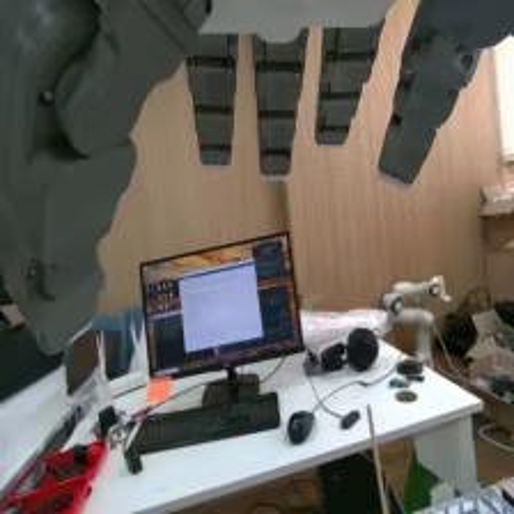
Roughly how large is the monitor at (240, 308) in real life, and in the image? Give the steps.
Real size ≈ 51.6 cm
Edges: (146, 320), (296, 302)
Size in the image = √((296 - 146)² + (320 - 302)²) = 151 px
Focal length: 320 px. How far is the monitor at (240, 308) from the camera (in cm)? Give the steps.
Depth = focal length · real size / size in the image = 320 · 51.6 / 151 = 109.4 cm
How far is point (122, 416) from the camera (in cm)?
106.3
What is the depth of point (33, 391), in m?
1.057
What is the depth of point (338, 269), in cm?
261.5
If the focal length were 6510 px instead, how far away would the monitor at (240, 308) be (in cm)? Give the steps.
Depth = focal length · real size / size in the image = 6510 · 51.6 / 151 = 2224.6 cm
